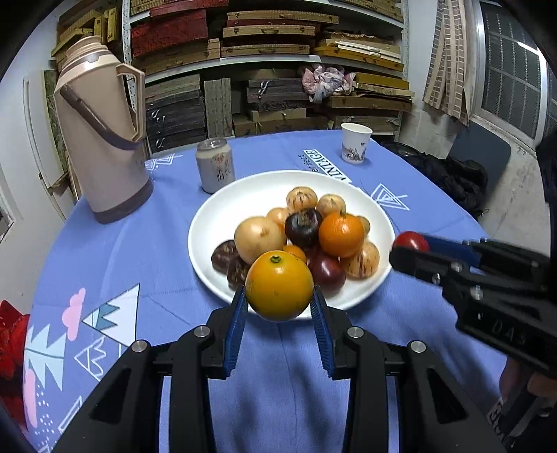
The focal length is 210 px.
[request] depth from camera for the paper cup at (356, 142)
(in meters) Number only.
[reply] 0.417
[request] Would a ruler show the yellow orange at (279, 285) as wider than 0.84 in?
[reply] yes
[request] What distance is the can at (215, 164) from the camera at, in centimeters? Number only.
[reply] 33.2
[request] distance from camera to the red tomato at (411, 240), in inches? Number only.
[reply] 4.8
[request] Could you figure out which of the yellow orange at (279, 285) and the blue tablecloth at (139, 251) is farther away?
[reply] blue tablecloth
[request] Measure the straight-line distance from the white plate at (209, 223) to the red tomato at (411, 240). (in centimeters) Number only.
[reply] 24.1
